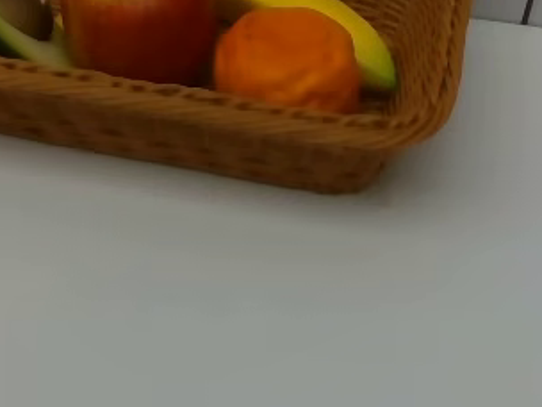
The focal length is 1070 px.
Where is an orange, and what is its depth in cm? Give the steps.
Location: (287, 58)
Opposite edges: (218, 44), (359, 66)
Size in the image = √((359 - 218)² + (66 - 44)²) = 143 px
True size ≈ 7.1 cm
Depth = focal length · true size / size in the image = 1070 · 7.1 / 143 = 53.1 cm
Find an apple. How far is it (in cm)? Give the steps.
Location: (136, 6)
Opposite edges: (61, 9), (213, 9)
Size in the image = 213 - 61 = 152 px
True size ≈ 7.6 cm
Depth = focal length · true size / size in the image = 1070 · 7.6 / 152 = 53.5 cm
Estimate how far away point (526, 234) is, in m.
0.544
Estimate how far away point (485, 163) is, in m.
0.581
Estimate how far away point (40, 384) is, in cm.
46.4
